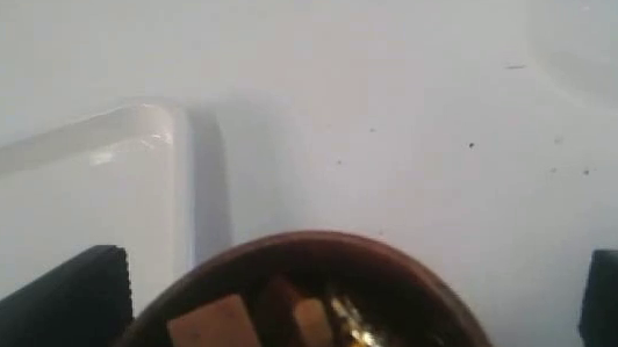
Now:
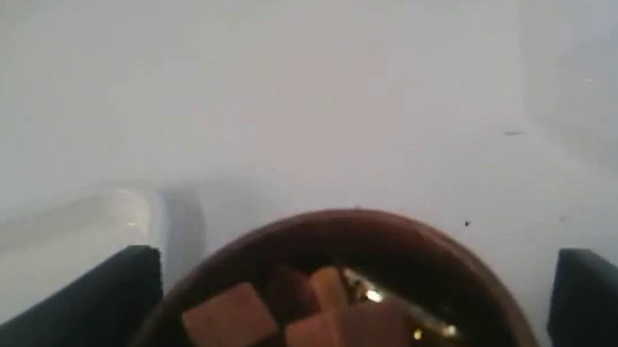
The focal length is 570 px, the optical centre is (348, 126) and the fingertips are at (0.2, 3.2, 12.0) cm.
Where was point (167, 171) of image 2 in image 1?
[188, 93]
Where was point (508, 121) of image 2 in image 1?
[511, 55]
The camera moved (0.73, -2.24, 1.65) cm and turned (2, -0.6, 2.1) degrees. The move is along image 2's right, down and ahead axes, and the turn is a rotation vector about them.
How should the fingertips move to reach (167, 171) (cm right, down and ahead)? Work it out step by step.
Match in image 1: (188, 93)
Lens distortion: small
Corrected for the turn = (188, 93) rotated by (-2, 0.6, -2.1) degrees = (194, 119)
Parallax in y = 119 - 171 = -52 px
Pixels from centre = 119 - 126 = -7 px
Depth = (focal length · move down - pixels from centre · move ahead) / parallax = (570 · (-2.24) - (-7) · 1.65) / (-52) = (-1276.8 - (-11.55)) / (-52) = -1265.25 / (-52) = 24.3 cm
Right of the camera = (x - centre x) · depth / focal length = (167 - 348) · 24.3 / 570 = -7.7 cm
Down from the camera = (y - centre y) · depth / focal length = (171 - 126) · 24.3 / 570 = 1.9 cm
From the fingertips = (right, down, depth) - fingertips = (-7.7, 1.9, 24.3) - (0.2, 3.2, 12.0) = (-7.9, -1.3, 12.3) cm
Would closing now pinch that exact spot? no
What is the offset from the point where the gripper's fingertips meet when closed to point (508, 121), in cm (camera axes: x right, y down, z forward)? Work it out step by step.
Match in image 1: (511, 55)
Lens distortion: small
Corrected for the turn = (511, 55) rotated by (-2, 0.6, -2.1) degrees = (514, 69)
Parallax in y = 69 - 121 = -52 px
Pixels from centre = 69 - 126 = -57 px
Depth = (focal length · move down - pixels from centre · move ahead) / parallax = (570 · (-2.24) - (-57) · 1.65) / (-52) = (-1276.8 - (-94.05)) / (-52) = -1182.75 / (-52) = 22.7 cm
Right of the camera = (x - centre x) · depth / focal length = (508 - 348) · 22.7 / 570 = 6.4 cm
Down from the camera = (y - centre y) · depth / focal length = (121 - 126) · 22.7 / 570 = -0.2 cm
From the fingertips = (right, down, depth) - fingertips = (6.4, -0.2, 22.7) - (0.2, 3.2, 12.0) = (6.2, -3.4, 10.7) cm
Would closing now pinch that exact spot? no
